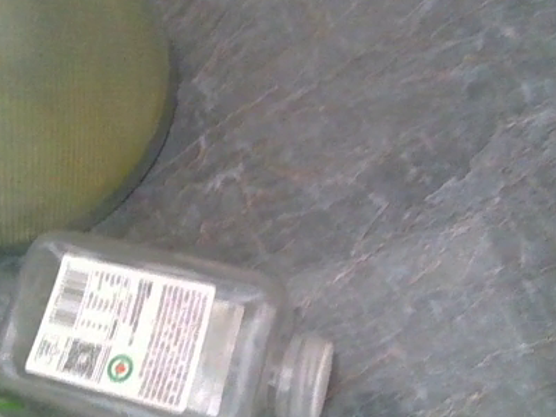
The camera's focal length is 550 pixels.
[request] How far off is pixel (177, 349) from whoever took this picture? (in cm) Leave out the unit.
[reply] 24.7
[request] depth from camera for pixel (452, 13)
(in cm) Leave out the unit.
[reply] 34.7
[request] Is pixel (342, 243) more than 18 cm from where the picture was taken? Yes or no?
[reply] Yes
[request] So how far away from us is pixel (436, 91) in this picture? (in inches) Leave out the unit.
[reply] 13.0
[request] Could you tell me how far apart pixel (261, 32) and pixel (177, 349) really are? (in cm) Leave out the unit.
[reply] 21.9
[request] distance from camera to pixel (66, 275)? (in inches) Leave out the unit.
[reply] 10.5
